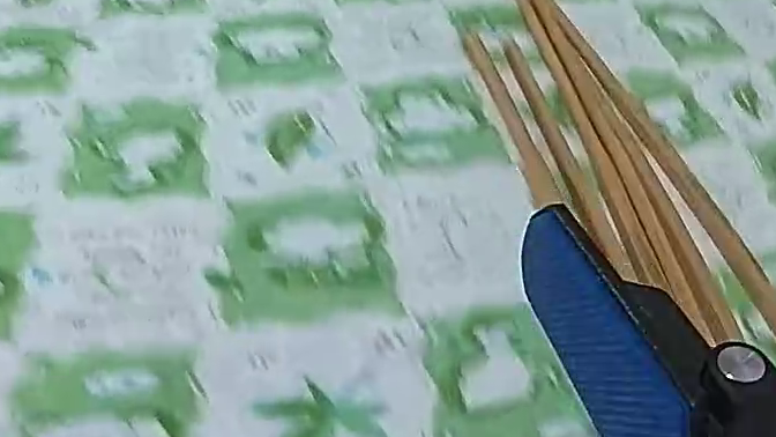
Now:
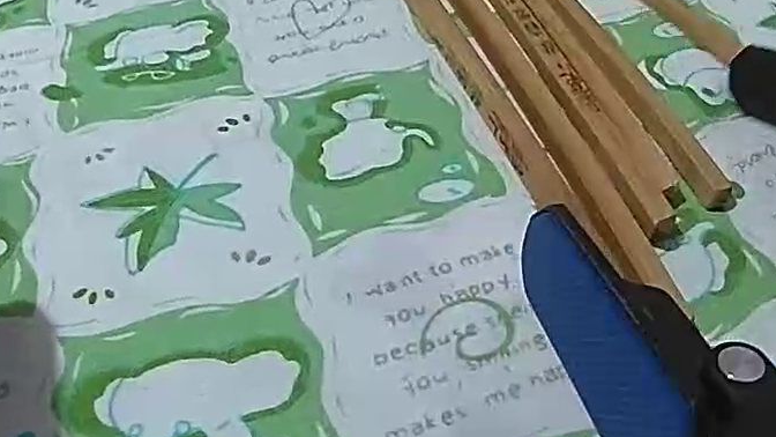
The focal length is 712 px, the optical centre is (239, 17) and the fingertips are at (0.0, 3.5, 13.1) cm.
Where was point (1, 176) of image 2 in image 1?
[166, 365]
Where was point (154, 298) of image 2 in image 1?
out of view
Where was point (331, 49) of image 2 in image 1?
[477, 271]
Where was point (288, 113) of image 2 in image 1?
[436, 336]
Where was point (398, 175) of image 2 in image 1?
[525, 411]
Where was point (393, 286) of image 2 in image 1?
out of view
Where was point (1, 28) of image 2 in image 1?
[160, 192]
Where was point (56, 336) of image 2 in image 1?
out of view
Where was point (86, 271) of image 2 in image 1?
out of view
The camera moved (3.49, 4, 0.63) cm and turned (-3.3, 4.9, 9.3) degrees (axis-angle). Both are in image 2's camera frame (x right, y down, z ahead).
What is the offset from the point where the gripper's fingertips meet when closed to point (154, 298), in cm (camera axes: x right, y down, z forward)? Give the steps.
Match in image 1: out of view, so can't triangulate
Depth by eye ≈ 12.1 cm
Right of the camera ≈ -1.5 cm
Down from the camera ≈ 5.1 cm
Offset = (right, down, depth) − fingertips = (-1.5, 5.1, 12.1) − (0.0, 3.5, 13.1) = (-1.5, 1.6, -1.0) cm
Would the fingertips close on that exact spot? maybe
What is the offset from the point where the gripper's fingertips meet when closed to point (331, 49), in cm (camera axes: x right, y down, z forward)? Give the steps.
Match in image 1: (477, 271)
Lens distortion: too large to triangulate
Depth by eye ≈ 17.8 cm
Right of the camera = (x − centre x) × depth ÷ focal length = (331 − 239) × 17.8 ÷ 712 = 2.3 cm
Down from the camera = (y − centre y) × depth ÷ focal length = (49 − 17) × 17.8 ÷ 712 = 0.8 cm
Offset = (right, down, depth) − fingertips = (2.3, 0.8, 17.8) − (0.0, 3.5, 13.1) = (2.3, -2.7, 4.7) cm
Would the fingertips close on that exact spot? no
